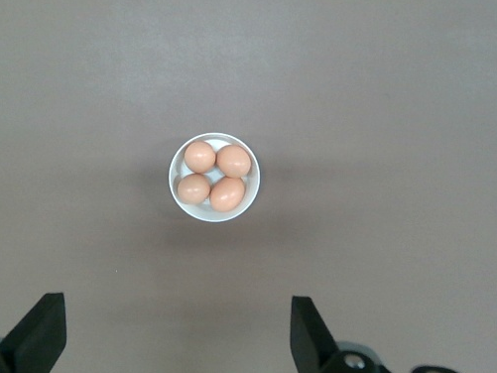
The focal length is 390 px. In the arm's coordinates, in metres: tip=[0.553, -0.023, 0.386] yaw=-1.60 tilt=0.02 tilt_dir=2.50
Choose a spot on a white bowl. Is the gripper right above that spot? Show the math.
White bowl: pixel (202, 211)
Where the gripper would land: (199, 174)
Offset right in the picture ≈ 0.005 m
Offset up in the picture ≈ -0.052 m
Picture right, in the arm's axes = (cos(yaw), sin(yaw)) = (cos(-1.60), sin(-1.60)) = (-0.029, -1.000)
Picture up, in the arm's axes = (-sin(yaw), cos(yaw)) = (1.000, -0.029)
Move = offset right × picture right + offset up × picture up = 0.005 × (-0.029, -1.000) + (-0.052) × (1.000, -0.029) = (-0.052, -0.003) m
Target = tip + move = (0.553, -0.023) + (-0.052, -0.003) = (0.501, -0.026) m
Distance to move = √((-0.052)² + (-0.003)²) = 0.052 m
Lined up (within 0.02 m)? 0.052 ≥ 0.02, so no
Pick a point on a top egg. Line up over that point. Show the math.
Top egg: pixel (198, 155)
Where the gripper would land: (199, 174)
Offset right in the picture ≈ 0.000 m
Offset up in the picture ≈ 0.028 m
Picture right, in the arm's axes = (cos(yaw), sin(yaw)) = (cos(-1.60), sin(-1.60)) = (-0.029, -1.000)
Picture up, in the arm's axes = (-sin(yaw), cos(yaw)) = (1.000, -0.029)
Move = offset right × picture right + offset up × picture up = 0.000 × (-0.029, -1.000) + 0.028 × (1.000, -0.029) = (0.028, -0.001) m
Target = tip + move = (0.553, -0.023) + (0.028, -0.001) = (0.581, -0.024) m
Distance to move = √(0.028² + (-0.001)²) = 0.028 m
Lined up already (within 0.02 m)? 0.028 ≥ 0.02, so no
